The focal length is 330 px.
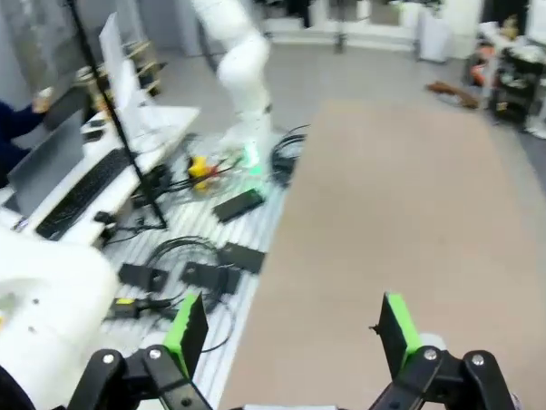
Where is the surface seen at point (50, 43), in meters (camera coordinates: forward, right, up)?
(2.161, -2.005, 1.456)

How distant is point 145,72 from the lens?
3.33 metres

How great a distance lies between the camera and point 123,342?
647mm

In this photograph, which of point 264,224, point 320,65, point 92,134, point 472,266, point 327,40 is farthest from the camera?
point 327,40

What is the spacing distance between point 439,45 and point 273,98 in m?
2.27

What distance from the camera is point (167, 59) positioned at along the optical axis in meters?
4.24

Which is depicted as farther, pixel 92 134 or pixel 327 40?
pixel 327 40

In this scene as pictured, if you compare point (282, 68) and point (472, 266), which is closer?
point (472, 266)

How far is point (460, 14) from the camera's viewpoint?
120.47 inches

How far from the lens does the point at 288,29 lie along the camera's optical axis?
386.6 centimetres

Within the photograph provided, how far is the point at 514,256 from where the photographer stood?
56.0 cm

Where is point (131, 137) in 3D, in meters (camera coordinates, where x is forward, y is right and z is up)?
(0.983, -0.468, 0.224)

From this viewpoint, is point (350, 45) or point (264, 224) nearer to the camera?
point (264, 224)

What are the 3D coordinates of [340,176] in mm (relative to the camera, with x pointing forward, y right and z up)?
(780, 165, 70)

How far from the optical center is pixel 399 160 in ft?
2.65

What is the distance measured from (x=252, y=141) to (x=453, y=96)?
278.2cm

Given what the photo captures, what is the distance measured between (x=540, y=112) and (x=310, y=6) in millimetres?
2994

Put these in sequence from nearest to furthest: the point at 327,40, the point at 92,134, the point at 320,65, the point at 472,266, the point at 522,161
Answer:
the point at 472,266 < the point at 92,134 < the point at 522,161 < the point at 320,65 < the point at 327,40

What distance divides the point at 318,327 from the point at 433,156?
0.58m

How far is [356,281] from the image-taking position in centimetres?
57.6

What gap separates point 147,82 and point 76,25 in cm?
324.5

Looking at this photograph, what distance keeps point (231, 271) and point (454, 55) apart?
14.019 ft

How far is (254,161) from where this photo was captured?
3.417 ft
